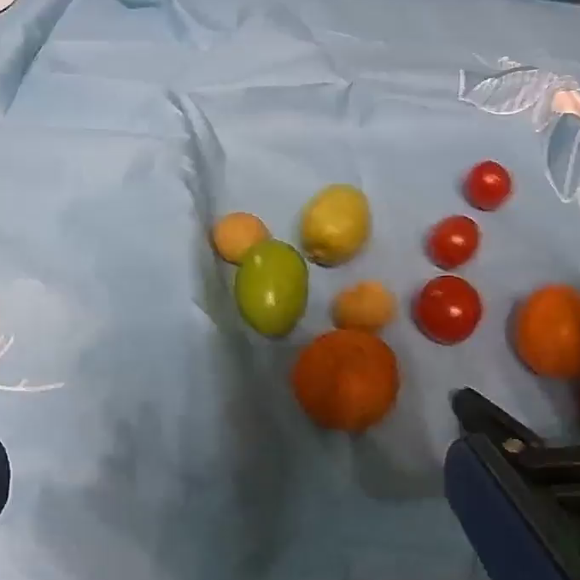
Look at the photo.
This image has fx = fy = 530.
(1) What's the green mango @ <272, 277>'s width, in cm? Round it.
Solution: I'd say 3 cm.
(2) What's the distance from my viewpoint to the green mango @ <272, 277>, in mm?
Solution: I'd estimate 223 mm.
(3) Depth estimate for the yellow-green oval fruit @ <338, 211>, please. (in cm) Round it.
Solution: I'd estimate 24 cm.
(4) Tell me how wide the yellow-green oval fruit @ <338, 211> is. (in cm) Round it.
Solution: About 3 cm across.
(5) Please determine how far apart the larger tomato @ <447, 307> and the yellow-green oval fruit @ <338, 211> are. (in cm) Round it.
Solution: About 7 cm apart.
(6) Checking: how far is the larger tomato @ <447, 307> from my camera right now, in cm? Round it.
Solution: 22 cm.
